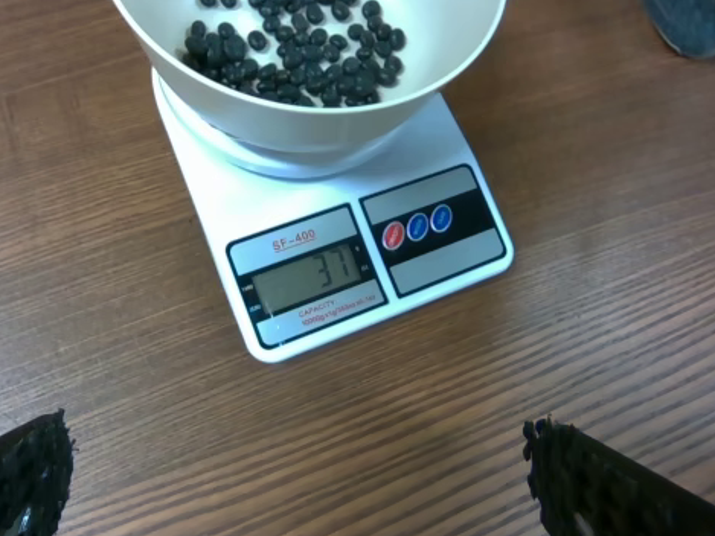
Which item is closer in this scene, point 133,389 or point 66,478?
point 66,478

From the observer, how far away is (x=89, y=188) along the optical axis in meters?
0.253

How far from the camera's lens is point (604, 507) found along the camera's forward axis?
0.081m

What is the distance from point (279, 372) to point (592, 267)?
0.630 feet

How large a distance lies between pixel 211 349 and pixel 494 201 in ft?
0.560

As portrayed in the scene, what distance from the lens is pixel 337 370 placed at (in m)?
0.253

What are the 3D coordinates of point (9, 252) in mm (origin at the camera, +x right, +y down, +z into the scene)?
(-176, -8, 235)

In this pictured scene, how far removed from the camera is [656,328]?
0.299 metres

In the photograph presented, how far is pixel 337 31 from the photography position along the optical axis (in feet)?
0.867

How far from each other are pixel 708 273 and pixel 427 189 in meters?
0.187

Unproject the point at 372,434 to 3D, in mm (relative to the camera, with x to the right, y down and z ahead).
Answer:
(7, 83, 248)

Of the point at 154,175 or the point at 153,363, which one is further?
the point at 154,175

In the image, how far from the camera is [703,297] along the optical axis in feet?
1.022

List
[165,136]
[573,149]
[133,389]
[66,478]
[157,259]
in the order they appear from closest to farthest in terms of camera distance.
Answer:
1. [66,478]
2. [133,389]
3. [157,259]
4. [165,136]
5. [573,149]

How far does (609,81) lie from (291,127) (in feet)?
0.856

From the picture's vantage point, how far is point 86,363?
0.749ft

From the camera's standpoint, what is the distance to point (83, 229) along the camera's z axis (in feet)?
0.806

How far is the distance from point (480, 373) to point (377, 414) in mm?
61

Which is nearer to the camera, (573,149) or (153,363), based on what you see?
(153,363)

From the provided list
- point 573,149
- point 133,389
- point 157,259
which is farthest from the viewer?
point 573,149

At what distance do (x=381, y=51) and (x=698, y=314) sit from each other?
23.9cm

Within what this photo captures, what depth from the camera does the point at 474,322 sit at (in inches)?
10.90

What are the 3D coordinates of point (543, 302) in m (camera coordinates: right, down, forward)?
(0.104, 0.019, 0.289)
